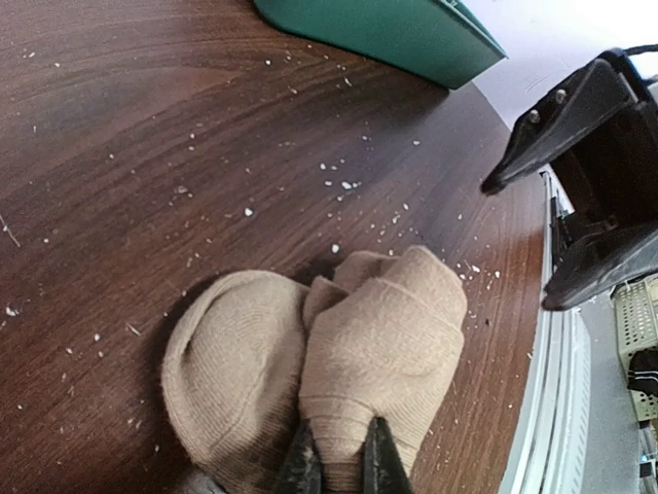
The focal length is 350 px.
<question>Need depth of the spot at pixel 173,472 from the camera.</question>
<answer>~7.8 cm</answer>
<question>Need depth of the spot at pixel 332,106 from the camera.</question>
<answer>~19.7 cm</answer>
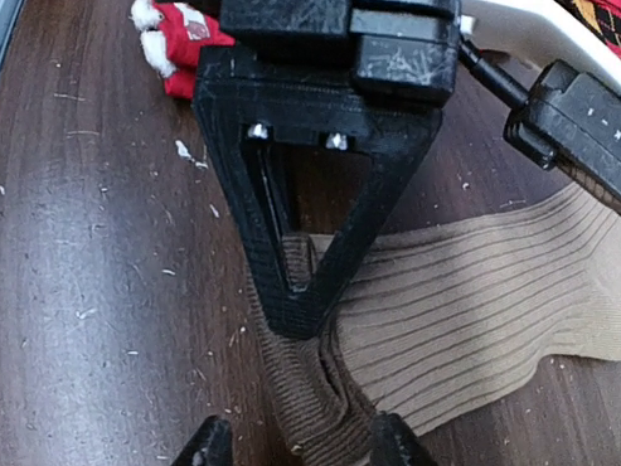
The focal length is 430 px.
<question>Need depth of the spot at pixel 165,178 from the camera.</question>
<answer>~16.0 cm</answer>
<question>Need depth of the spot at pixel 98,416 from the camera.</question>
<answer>~12.2 cm</answer>
